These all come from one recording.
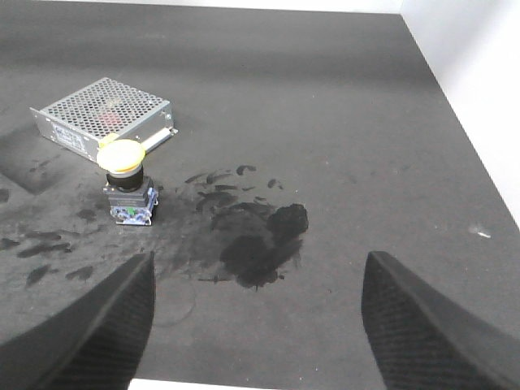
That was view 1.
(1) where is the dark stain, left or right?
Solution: left
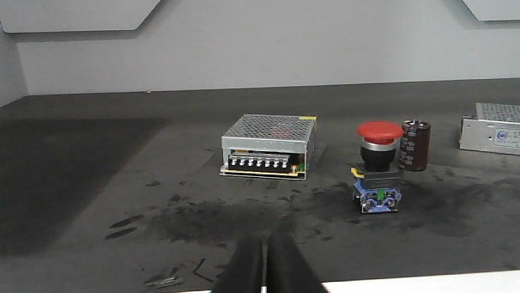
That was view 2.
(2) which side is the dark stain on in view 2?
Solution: left
